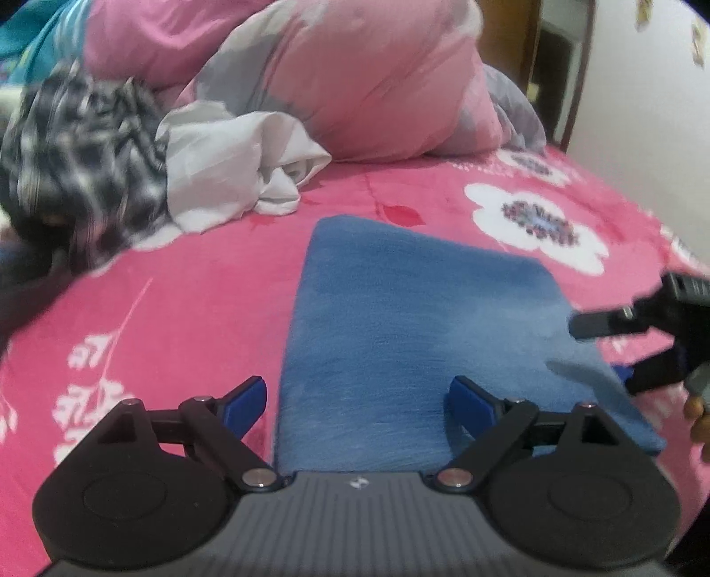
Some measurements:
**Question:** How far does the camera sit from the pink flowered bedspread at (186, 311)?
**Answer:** 24.3 cm or so.

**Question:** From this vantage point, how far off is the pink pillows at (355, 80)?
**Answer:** Somewhere near 38.5 cm.

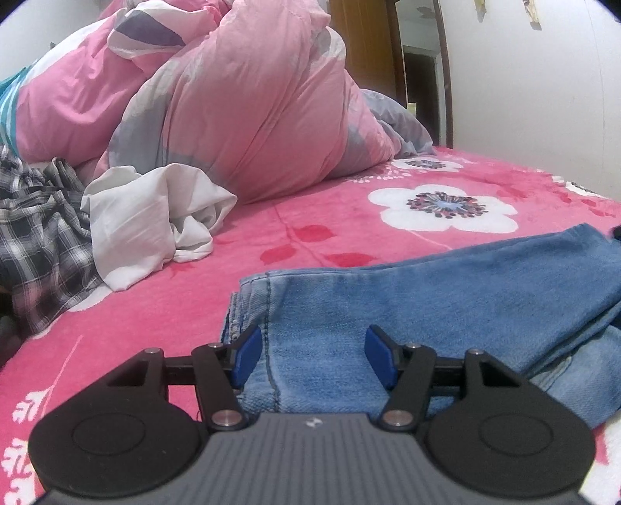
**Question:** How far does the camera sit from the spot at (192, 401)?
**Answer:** 14.8 cm or so.

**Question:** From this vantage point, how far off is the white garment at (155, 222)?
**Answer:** Somewhere near 30.8 cm.

